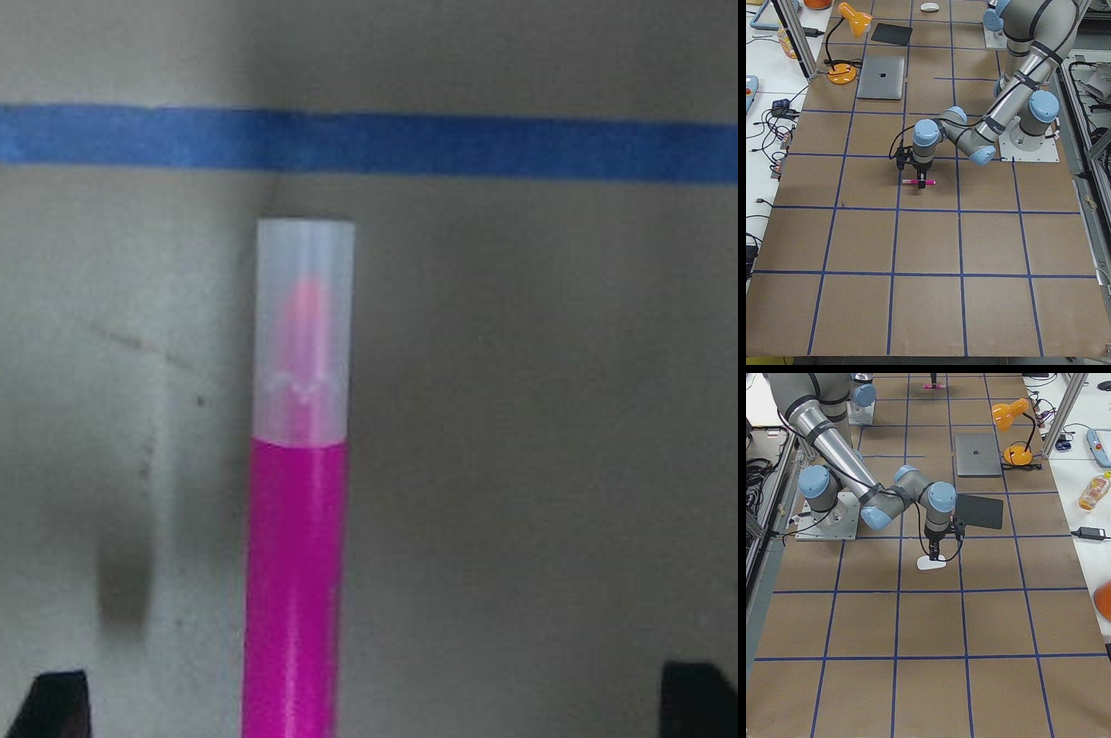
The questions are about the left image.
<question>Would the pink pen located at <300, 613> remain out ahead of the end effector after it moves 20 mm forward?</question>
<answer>No.</answer>
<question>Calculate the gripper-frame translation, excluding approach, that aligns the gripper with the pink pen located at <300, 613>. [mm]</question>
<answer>Needs 11 mm to the left and 10 mm up to point at the pink pen located at <300, 613>.</answer>
